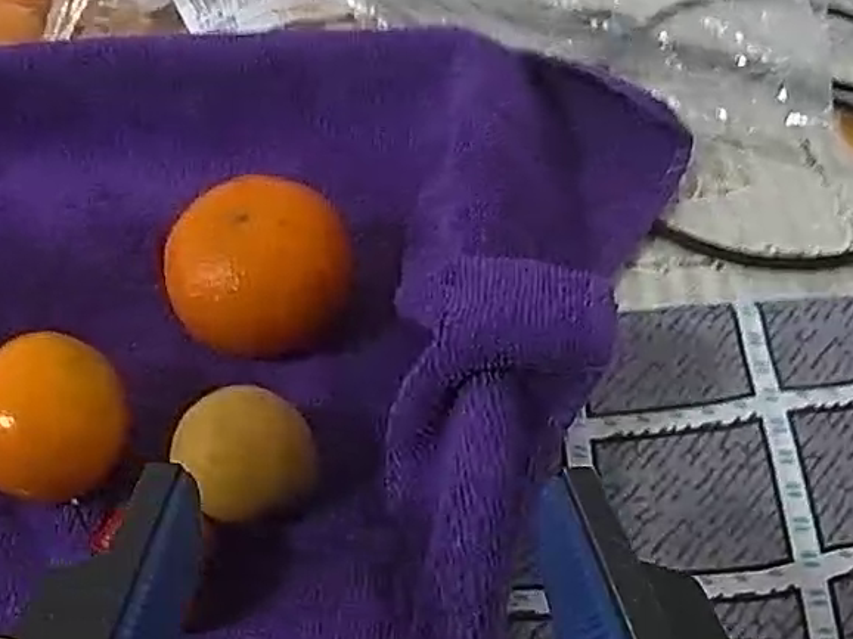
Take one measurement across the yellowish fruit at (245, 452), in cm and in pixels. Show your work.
Actual span ≈ 2.5 cm
Edge pixels: (211, 393), (279, 510)
Span in pixels = sqrt((279 - 211)^2 + (510 - 393)^2) = 135 px
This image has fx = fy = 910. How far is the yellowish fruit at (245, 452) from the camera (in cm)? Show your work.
Depth = focal length * actual span / span in pixels = 910 * 2.5 / 135 = 16.9 cm
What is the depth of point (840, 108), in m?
0.26
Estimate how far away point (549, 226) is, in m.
0.20
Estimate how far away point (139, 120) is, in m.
0.25
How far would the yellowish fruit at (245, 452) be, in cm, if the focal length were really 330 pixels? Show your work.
Depth = focal length * actual span / span in pixels = 330 * 2.5 / 135 = 6.1 cm
